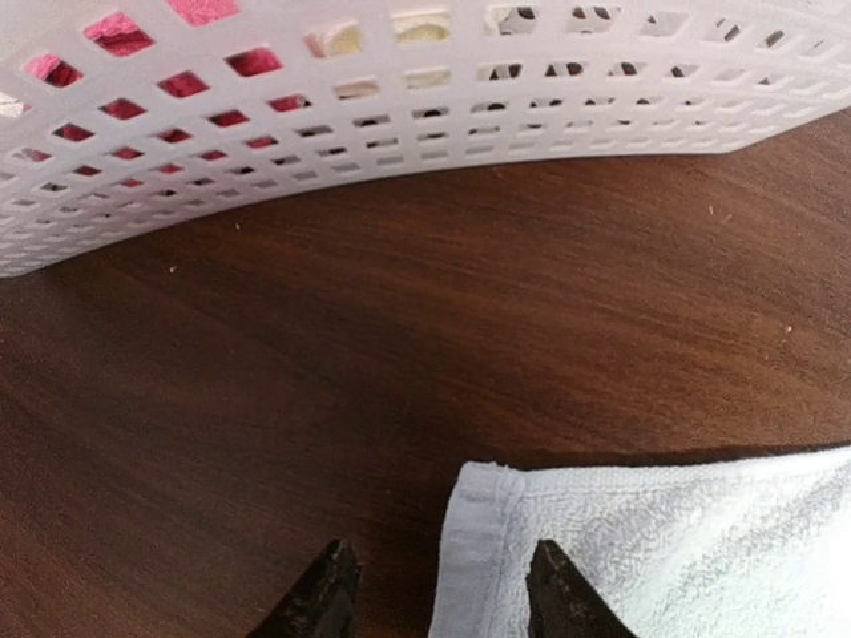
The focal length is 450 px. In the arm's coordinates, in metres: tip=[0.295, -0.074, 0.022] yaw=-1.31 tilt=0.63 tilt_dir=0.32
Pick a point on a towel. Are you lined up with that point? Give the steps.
Towel: at (722, 550)
Where the gripper would land if lowered straight down: (443, 550)
Offset right in the picture ~ 0.081 m
Offset up in the picture ~ -0.007 m
Picture right, in the arm's axes = (cos(yaw), sin(yaw)) = (cos(-1.31), sin(-1.31)) = (0.258, -0.966)
Picture up, in the arm's axes = (-sin(yaw), cos(yaw)) = (0.966, 0.258)
Move = offset right * picture right + offset up * picture up = 0.081 * (0.258, -0.966) + (-0.007) * (0.966, 0.258) = (0.014, -0.080) m
Target = tip + move = (0.295, -0.074) + (0.014, -0.080) = (0.309, -0.154) m
Length of the move = sqrt(0.014**2 + (-0.080)**2) = 0.081 m
Lined up (within 0.02 m)? 0.081 >= 0.02, so no
